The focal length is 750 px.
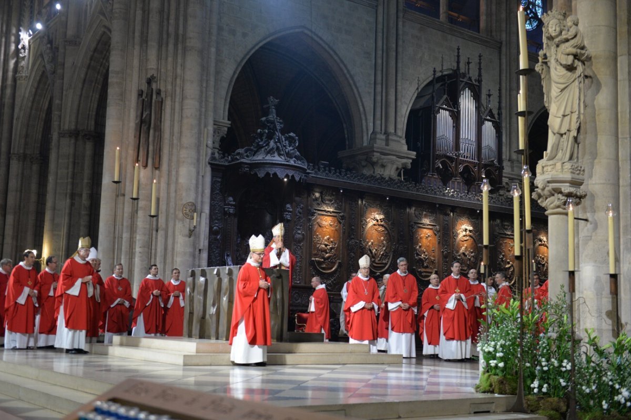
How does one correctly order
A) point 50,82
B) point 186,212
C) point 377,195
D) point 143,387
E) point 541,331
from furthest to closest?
point 50,82 → point 377,195 → point 186,212 → point 541,331 → point 143,387

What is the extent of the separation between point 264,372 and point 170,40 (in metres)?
10.9

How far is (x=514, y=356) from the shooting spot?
729 cm

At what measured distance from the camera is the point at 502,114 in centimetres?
2467

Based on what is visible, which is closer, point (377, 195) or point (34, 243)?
point (377, 195)

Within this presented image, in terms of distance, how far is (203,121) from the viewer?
58.2 feet

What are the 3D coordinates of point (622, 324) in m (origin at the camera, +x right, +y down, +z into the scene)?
(3.44, 1.28, 8.41)

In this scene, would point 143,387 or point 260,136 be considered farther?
point 260,136

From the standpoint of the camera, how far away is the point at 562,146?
8.57 m

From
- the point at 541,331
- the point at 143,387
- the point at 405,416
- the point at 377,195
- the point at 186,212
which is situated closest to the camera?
the point at 143,387

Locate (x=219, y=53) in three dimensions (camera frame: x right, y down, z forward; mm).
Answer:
(-2462, -3999, 19141)

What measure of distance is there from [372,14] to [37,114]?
44.8 feet

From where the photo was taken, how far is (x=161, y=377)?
7621mm

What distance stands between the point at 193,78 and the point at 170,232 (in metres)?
3.63

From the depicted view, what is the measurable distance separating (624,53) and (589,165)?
4.60 feet

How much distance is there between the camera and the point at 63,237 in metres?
22.9

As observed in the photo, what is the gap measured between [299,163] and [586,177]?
9.73 m

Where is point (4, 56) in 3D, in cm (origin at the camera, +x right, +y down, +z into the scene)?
(-1205, -595, 2906)

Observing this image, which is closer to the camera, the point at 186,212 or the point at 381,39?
the point at 186,212

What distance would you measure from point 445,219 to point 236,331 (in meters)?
12.6

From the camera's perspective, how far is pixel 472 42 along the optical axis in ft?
81.6

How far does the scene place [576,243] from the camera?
8758 mm

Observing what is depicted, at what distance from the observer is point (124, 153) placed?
17.5 metres
